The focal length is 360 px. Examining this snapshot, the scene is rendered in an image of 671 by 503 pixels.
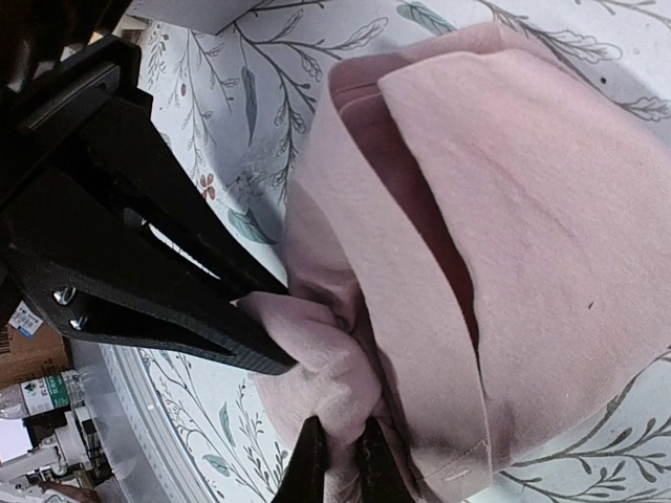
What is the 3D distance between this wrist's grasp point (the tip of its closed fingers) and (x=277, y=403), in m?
0.020

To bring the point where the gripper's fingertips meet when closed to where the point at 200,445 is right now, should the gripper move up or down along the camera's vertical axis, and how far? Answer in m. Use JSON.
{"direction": "down", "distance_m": 0.075}

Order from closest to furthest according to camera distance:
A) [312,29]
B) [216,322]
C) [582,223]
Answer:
[582,223] < [216,322] < [312,29]

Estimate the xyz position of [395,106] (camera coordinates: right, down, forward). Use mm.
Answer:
(12, -29, 69)

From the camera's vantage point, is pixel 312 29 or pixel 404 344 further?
pixel 312 29

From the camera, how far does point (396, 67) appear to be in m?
0.083

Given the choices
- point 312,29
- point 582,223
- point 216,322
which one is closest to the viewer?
point 582,223

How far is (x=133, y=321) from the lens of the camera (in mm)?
93

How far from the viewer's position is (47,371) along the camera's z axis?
20.29 inches

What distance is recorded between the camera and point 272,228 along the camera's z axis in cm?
12.9

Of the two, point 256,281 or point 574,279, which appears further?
point 256,281

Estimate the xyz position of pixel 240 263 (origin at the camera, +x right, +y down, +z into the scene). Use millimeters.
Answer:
(-25, 4, 89)

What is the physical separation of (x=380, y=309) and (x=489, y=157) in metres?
0.041

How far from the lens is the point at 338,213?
80 millimetres

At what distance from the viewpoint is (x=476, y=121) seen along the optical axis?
0.211ft

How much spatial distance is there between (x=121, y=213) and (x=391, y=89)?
0.076m

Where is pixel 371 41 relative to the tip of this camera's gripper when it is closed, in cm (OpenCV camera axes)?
(0.9, -11.4, 0.1)

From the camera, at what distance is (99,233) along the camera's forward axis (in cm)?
6.3

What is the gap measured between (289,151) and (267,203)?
0.071ft

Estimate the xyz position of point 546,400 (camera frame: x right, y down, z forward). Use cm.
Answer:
(4.6, 3.3, 6.4)

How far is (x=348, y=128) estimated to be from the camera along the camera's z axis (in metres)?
0.079

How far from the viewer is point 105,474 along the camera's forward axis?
2.320ft

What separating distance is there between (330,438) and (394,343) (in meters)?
0.029

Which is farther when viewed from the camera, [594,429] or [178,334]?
[178,334]

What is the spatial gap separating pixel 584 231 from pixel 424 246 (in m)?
0.034

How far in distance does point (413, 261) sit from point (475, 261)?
1.3 cm

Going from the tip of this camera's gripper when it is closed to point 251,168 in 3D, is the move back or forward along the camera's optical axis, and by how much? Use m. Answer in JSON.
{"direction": "forward", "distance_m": 0.040}
